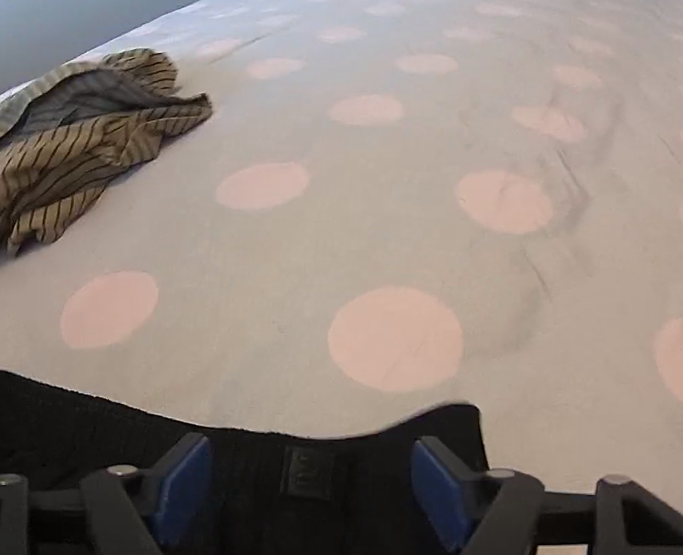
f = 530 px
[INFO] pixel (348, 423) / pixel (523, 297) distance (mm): 127
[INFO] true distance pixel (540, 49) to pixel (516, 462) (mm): 570
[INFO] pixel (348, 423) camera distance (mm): 243
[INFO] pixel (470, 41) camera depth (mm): 637
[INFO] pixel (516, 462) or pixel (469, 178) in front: pixel (516, 462)
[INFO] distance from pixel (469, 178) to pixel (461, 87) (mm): 183
